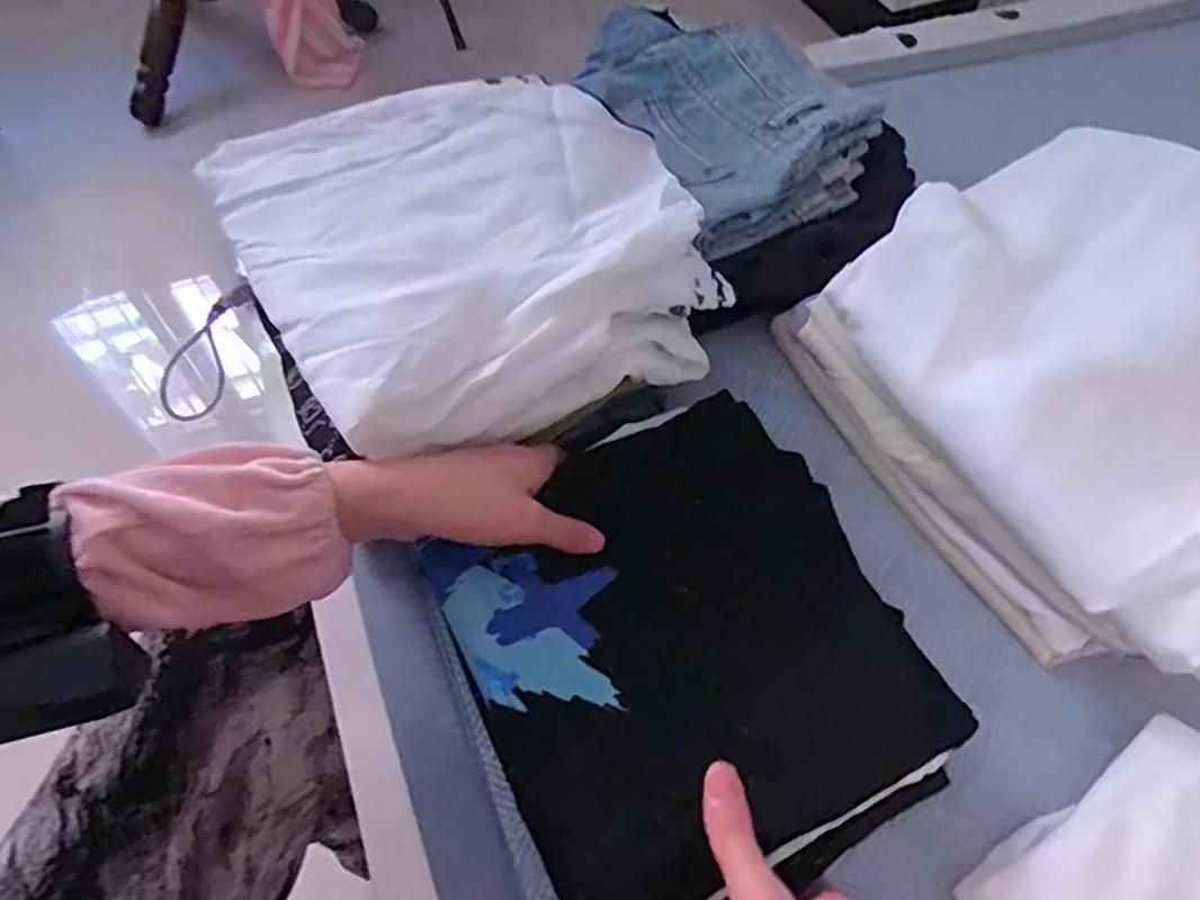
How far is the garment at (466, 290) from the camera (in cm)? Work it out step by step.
Opposite edges: (272, 323), (683, 187)
Actual span: about 27.4 cm
Apparent span = sqrt((683 - 272)^2 + (323 - 187)^2) = 433 px
Focal length: about 730 px
Depth = focal length * actual span / apparent span = 730 * 27.4 / 433 = 46.2 cm
